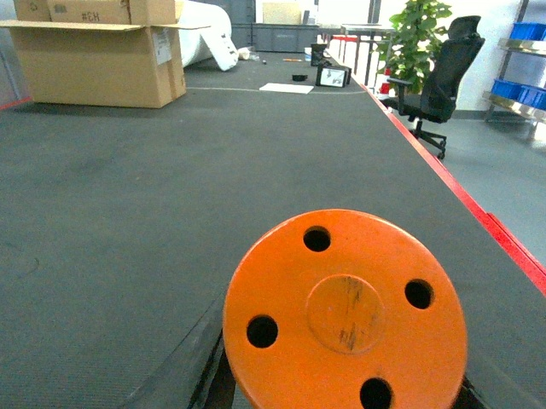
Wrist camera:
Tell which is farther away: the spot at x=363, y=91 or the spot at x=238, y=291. It would be the spot at x=363, y=91.
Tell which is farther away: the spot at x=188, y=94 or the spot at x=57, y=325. It would be the spot at x=188, y=94.
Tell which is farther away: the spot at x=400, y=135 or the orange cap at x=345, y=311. It would be the spot at x=400, y=135.
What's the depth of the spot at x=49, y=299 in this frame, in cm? I'd estimate 39.5 centimeters.
